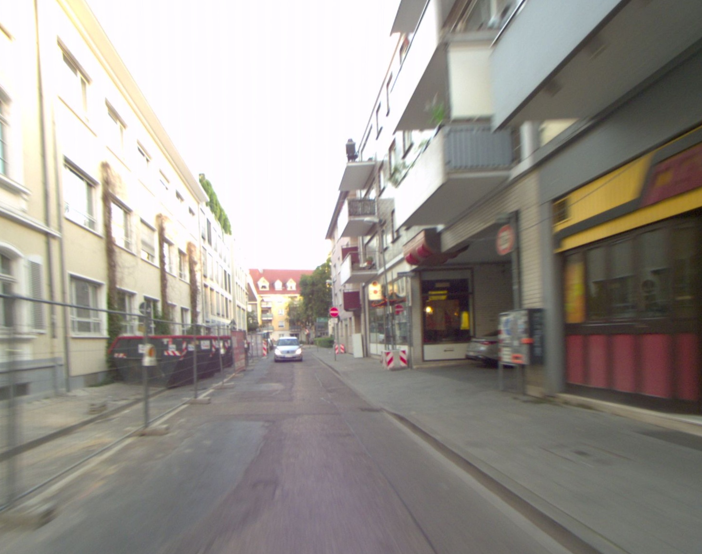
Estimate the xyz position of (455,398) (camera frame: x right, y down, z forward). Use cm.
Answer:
(237, 289, 1040)

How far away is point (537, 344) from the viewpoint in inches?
335

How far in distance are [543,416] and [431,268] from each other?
1004 cm

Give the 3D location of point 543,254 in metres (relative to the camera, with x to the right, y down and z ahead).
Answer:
(3.36, -0.34, 8.65)

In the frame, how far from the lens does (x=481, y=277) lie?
17.8 metres

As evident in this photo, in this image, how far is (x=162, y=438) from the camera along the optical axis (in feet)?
21.1

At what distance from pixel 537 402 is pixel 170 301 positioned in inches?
844

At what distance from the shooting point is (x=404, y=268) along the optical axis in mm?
18323

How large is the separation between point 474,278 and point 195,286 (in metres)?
20.5

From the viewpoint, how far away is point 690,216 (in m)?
5.90

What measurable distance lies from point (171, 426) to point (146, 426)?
61cm

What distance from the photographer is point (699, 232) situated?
605cm

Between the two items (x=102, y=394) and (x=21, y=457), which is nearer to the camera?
(x=21, y=457)

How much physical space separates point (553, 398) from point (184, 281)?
25378mm

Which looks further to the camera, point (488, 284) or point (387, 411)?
point (488, 284)

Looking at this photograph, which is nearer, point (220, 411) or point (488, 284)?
point (220, 411)

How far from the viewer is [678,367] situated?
600 centimetres

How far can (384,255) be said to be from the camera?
71.5 ft

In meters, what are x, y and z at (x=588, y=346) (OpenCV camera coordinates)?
(3.73, 1.18, 7.57)

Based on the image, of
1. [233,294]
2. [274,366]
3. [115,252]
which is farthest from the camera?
[233,294]

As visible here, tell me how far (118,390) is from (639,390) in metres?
14.4

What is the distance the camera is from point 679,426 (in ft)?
19.3

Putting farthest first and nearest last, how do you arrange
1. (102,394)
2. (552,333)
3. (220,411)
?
(102,394)
(220,411)
(552,333)
